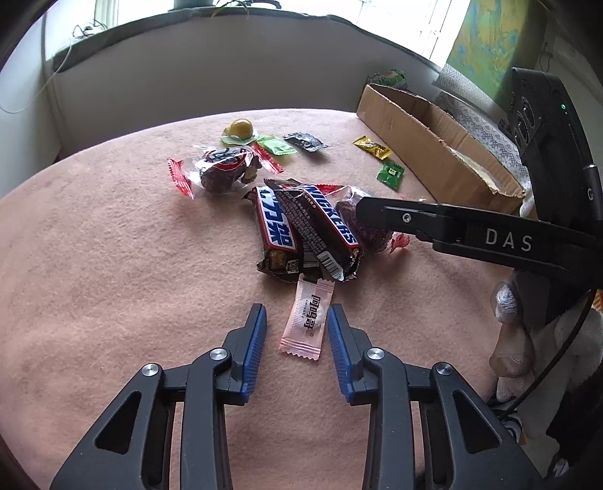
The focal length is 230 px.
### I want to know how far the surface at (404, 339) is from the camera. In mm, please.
129

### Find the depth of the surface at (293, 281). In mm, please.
139

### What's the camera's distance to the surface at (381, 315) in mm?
137

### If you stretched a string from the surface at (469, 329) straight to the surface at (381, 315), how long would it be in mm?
87

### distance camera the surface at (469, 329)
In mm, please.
140

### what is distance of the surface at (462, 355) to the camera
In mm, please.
127

